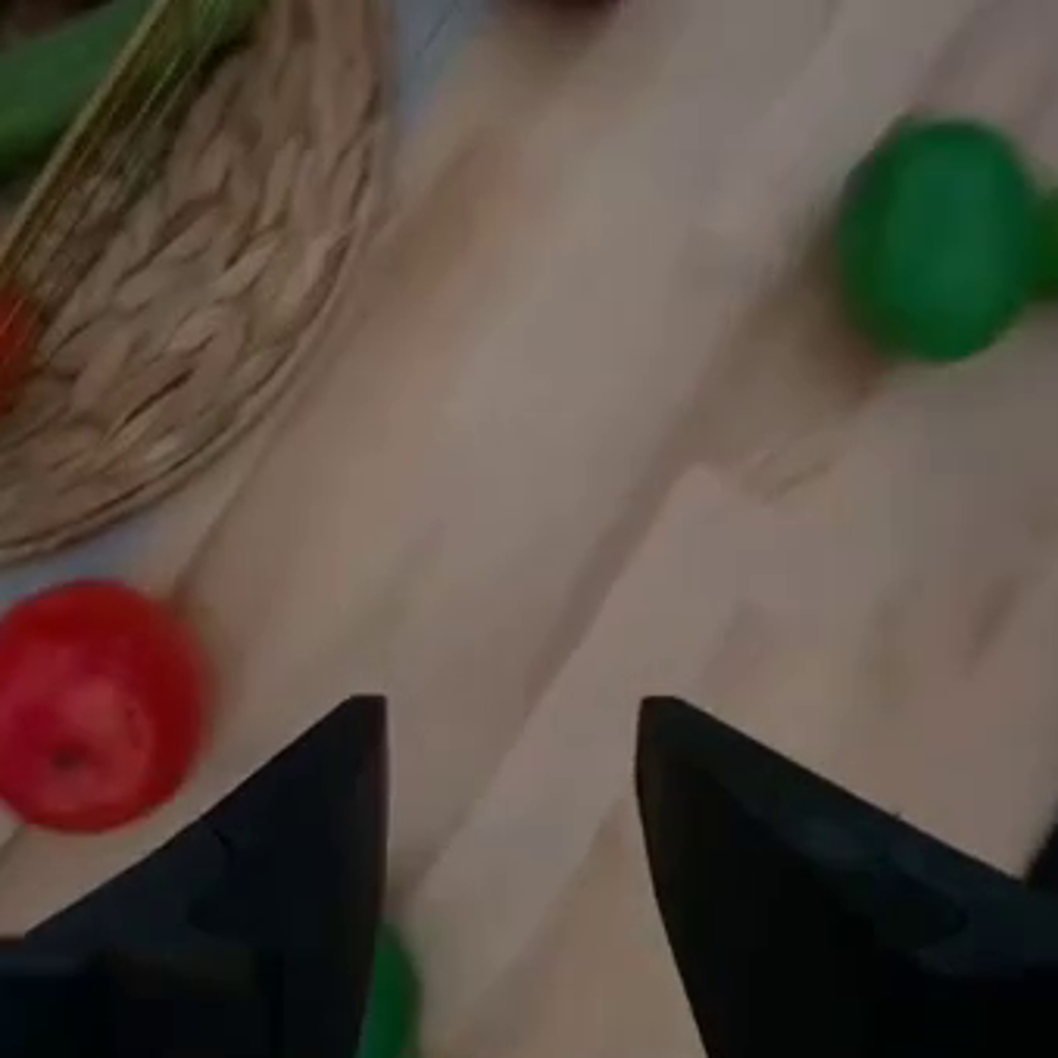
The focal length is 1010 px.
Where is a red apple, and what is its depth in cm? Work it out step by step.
Pixel: (85, 710)
Endpoints: (85, 582), (85, 831)
Apparent size = 831 - 582 = 249 px
True size ≈ 8.0 cm
Depth = focal length * true size / apparent size = 1010 * 8.0 / 249 = 32.4 cm
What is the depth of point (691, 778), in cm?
8.9
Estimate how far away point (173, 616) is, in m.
0.34
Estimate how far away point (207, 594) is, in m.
0.38
